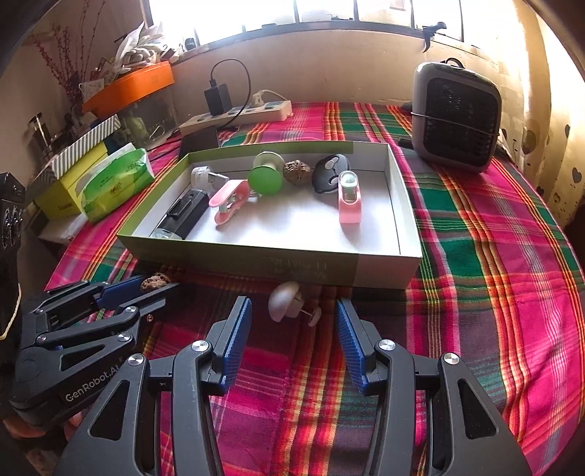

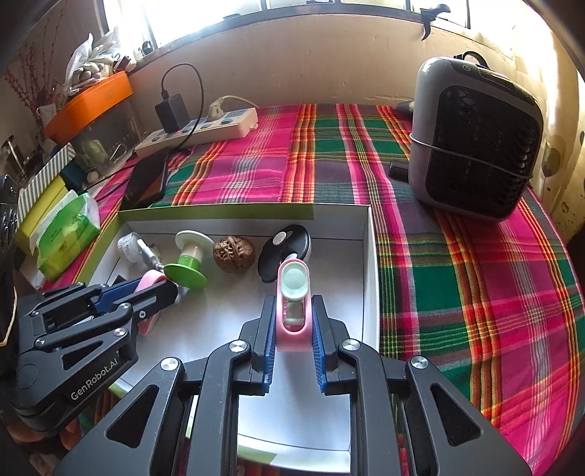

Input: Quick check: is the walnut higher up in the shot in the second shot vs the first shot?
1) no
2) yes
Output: 1) no
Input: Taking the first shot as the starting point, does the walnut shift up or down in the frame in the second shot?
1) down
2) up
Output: 1) down
